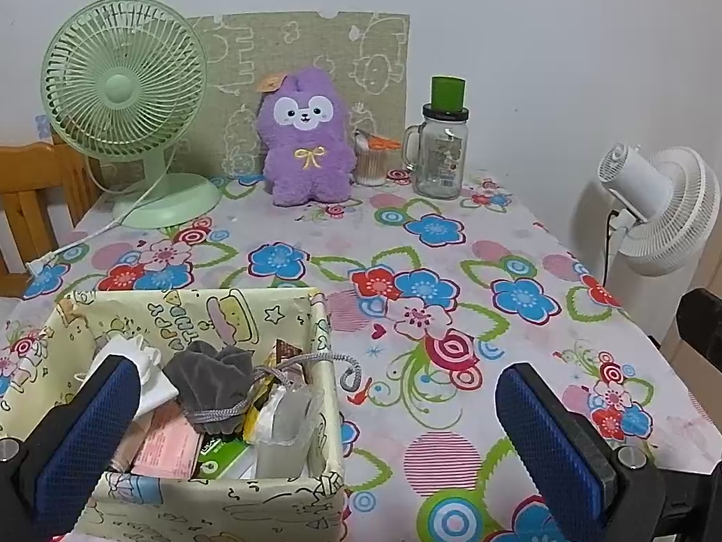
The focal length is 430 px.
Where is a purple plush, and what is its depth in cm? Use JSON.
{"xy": [301, 121], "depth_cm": 62.1}
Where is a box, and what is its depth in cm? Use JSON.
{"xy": [207, 516], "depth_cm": 17.5}
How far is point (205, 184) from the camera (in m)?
0.662
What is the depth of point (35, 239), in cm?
73.3
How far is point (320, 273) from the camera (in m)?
0.480
